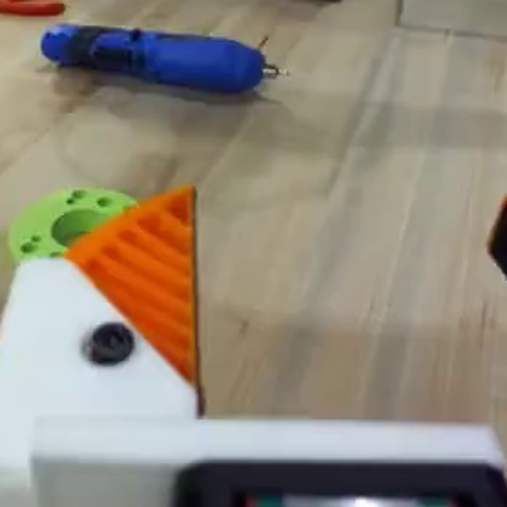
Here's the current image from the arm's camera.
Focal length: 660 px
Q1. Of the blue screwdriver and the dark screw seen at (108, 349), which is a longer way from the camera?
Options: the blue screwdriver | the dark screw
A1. the blue screwdriver

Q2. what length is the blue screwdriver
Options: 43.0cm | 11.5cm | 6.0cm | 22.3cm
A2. 22.3cm

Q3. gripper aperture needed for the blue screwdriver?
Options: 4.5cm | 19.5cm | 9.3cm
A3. 4.5cm

